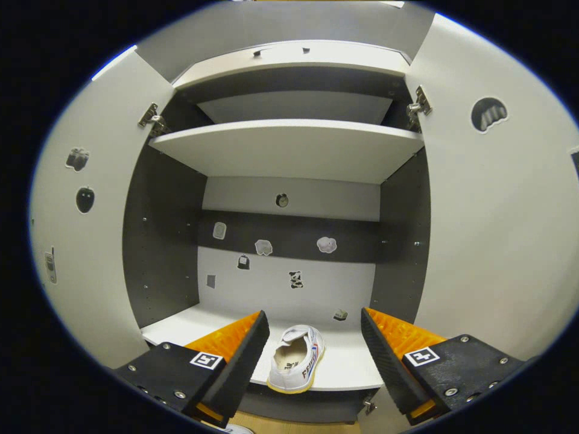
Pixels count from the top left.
Seen from the camera, the point at (459, 286) lies at a depth of 11 cm.
Of the shoe cabinet at pixel (292, 144) and the point at (321, 168), the shallower in depth is the shoe cabinet at pixel (292, 144).
From the point at (459, 286) to the shoe cabinet at pixel (292, 144) it is 33 cm.
The nearer to the camera, of the point at (203, 284) and the point at (167, 237), is the point at (167, 237).
From the camera's viewpoint, the closer of the point at (379, 308) and the point at (197, 298) is the point at (379, 308).
Straight-line distance, the point at (197, 298) to the point at (379, 308): 52 cm.
From the point at (203, 284) to the point at (366, 261) it is 47 cm.
A straight line from the point at (167, 237) to the point at (321, 168) would be 40 cm long.
